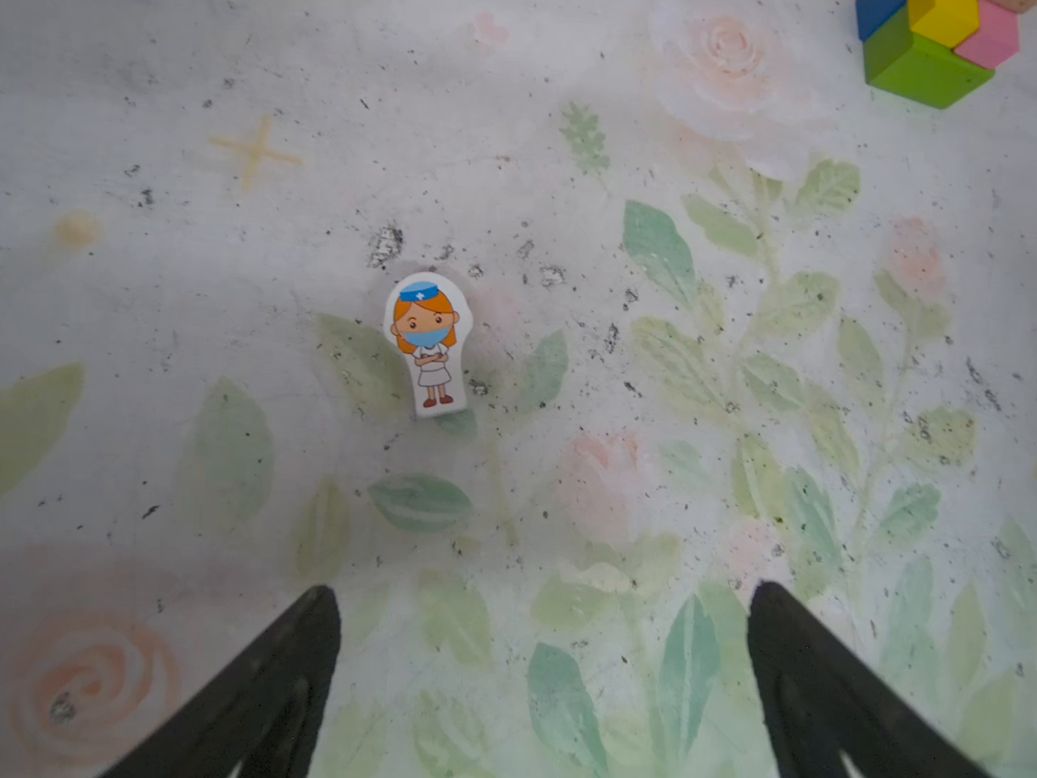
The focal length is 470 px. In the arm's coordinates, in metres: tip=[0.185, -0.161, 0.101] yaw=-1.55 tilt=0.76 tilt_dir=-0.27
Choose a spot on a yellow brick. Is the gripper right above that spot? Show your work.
Yellow brick: at (941, 7)
Where the gripper would land: (479, 553)
Error right in the image ≈ 0.226 m
Error up in the image ≈ 0.246 m
Image right, in the arm's axes = (cos(yaw), sin(yaw)) = (cos(-1.55), sin(-1.55)) = (0.021, -1.000)
Image up, in the arm's axes = (-sin(yaw), cos(yaw)) = (1.000, 0.021)
Move = error right × image right + error up × image up = 0.226 × (0.021, -1.000) + 0.246 × (1.000, 0.021) = (0.251, -0.221) m
Target = tip + move = (0.185, -0.161) + (0.251, -0.221) = (0.436, -0.382) m
Distance to move = √(0.251² + (-0.221)²) = 0.334 m
Lined up (within 0.02 m)? 0.334 ≥ 0.02, so no
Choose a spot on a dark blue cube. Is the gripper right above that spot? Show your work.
Dark blue cube: at (880, 1)
Where the gripper would land: (479, 553)
Error right in the image ≈ 0.226 m
Error up in the image ≈ 0.279 m
Image right, in the arm's axes = (cos(yaw), sin(yaw)) = (cos(-1.55), sin(-1.55)) = (0.021, -1.000)
Image up, in the arm's axes = (-sin(yaw), cos(yaw)) = (1.000, 0.021)
Move = error right × image right + error up × image up = 0.226 × (0.021, -1.000) + 0.279 × (1.000, 0.021) = (0.284, -0.220) m
Target = tip + move = (0.185, -0.161) + (0.284, -0.220) = (0.469, -0.381) m
Distance to move = √(0.284² + (-0.220)²) = 0.359 m
Lined up (within 0.02 m)? 0.359 ≥ 0.02, so no
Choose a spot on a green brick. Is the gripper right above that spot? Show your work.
Green brick: at (912, 66)
Where the gripper would land: (479, 553)
Error right in the image ≈ 0.237 m
Error up in the image ≈ 0.237 m
Image right, in the arm's axes = (cos(yaw), sin(yaw)) = (cos(-1.55), sin(-1.55)) = (0.021, -1.000)
Image up, in the arm's axes = (-sin(yaw), cos(yaw)) = (1.000, 0.021)
Move = error right × image right + error up × image up = 0.237 × (0.021, -1.000) + 0.237 × (1.000, 0.021) = (0.242, -0.232) m
Target = tip + move = (0.185, -0.161) + (0.242, -0.232) = (0.427, -0.393) m
Distance to move = √(0.242² + (-0.232)²) = 0.335 m
Lined up (within 0.02 m)? 0.335 ≥ 0.02, so no
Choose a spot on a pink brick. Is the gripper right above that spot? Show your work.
Pink brick: at (988, 48)
Where the gripper would land: (479, 553)
Error right in the image ≈ 0.265 m
Error up in the image ≈ 0.236 m
Image right, in the arm's axes = (cos(yaw), sin(yaw)) = (cos(-1.55), sin(-1.55)) = (0.021, -1.000)
Image up, in the arm's axes = (-sin(yaw), cos(yaw)) = (1.000, 0.021)
Move = error right × image right + error up × image up = 0.265 × (0.021, -1.000) + 0.236 × (1.000, 0.021) = (0.242, -0.260) m
Target = tip + move = (0.185, -0.161) + (0.242, -0.260) = (0.427, -0.421) m
Distance to move = √(0.242² + (-0.260)²) = 0.355 m
Lined up (within 0.02 m)? 0.355 ≥ 0.02, so no
